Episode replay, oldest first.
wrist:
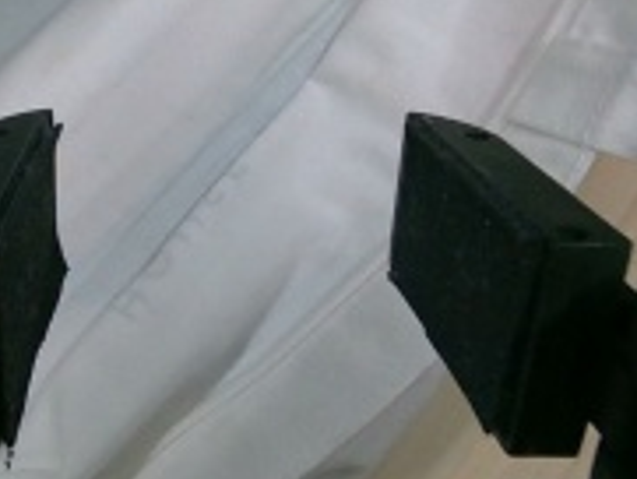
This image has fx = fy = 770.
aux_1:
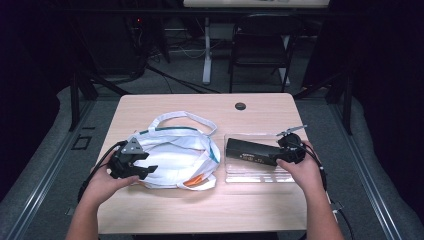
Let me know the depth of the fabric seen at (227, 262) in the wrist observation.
roughly 7.4 inches
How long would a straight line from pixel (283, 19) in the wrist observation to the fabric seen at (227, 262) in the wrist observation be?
roughly 3.4 inches
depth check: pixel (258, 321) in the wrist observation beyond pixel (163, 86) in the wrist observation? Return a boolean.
false
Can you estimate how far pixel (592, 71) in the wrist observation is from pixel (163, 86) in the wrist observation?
roughly 4.6 inches
